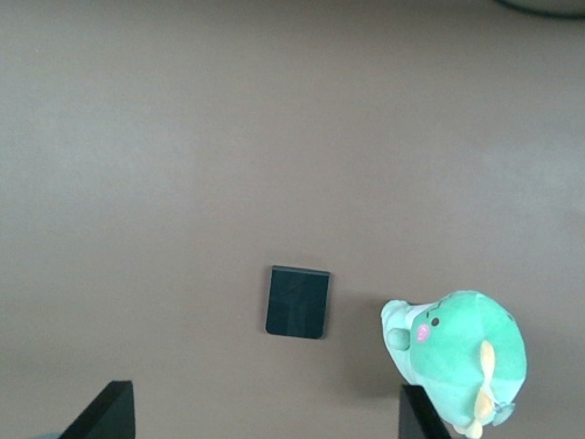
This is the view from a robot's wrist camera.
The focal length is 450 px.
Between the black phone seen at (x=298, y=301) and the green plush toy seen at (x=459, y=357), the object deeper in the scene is the black phone.
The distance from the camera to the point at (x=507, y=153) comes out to 22.0 inches.
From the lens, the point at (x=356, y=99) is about 22.3 inches away.
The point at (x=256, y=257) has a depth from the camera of 22.4 inches.
